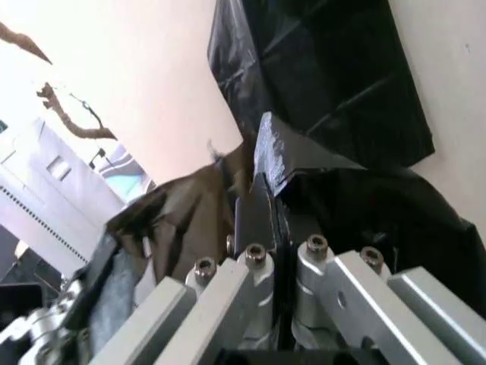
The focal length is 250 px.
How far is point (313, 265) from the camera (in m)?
0.088
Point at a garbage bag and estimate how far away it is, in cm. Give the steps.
Pixel: (321, 64)
Edge pixels: (217, 83), (413, 83)
Size in pixels = 413 - 217 = 196 px
Real size ≈ 32.4 cm
Depth = focal length · real size / size in pixels = 250 · 32.4 / 196 = 41.3 cm
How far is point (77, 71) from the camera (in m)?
0.651
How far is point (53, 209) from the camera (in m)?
1.127
